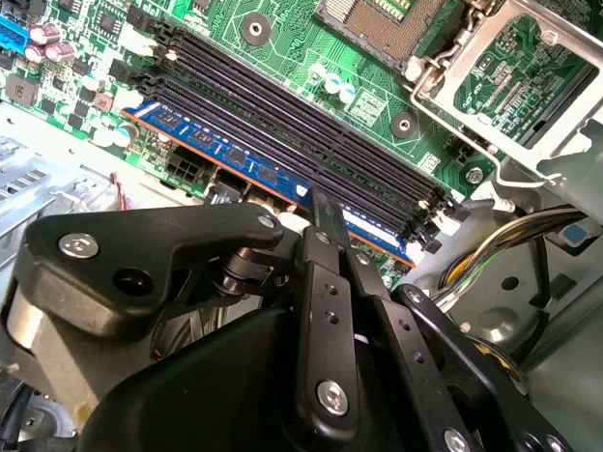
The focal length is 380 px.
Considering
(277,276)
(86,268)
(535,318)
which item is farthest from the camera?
(535,318)

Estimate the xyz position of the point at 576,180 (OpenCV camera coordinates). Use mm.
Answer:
(107, -18, 146)

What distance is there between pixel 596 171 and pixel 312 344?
0.440ft

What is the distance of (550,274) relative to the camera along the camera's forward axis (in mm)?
221

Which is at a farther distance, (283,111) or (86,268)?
(283,111)

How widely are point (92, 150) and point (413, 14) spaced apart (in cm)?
15.7

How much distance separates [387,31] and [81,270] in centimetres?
14.1

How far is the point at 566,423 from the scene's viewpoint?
0.219 m

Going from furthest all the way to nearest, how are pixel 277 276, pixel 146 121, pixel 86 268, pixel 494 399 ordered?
pixel 146 121
pixel 277 276
pixel 494 399
pixel 86 268

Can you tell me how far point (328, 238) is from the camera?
124 millimetres

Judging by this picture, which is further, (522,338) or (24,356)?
(522,338)

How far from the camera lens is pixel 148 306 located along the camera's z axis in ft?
0.217

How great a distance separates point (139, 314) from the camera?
6.5 cm

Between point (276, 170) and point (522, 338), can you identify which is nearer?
point (276, 170)

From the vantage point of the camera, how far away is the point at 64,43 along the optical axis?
151 millimetres

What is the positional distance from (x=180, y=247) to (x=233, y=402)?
0.117 ft

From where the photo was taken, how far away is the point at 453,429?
68 millimetres

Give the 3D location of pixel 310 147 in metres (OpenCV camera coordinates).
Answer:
(0.004, -0.035, 0.172)

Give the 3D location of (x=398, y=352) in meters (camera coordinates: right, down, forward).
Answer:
(0.021, 0.027, 0.082)

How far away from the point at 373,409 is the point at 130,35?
0.143 m

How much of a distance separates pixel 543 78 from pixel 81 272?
186 mm

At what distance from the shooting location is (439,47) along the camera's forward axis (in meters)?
0.154

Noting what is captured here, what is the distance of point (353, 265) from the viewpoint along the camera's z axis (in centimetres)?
12.0
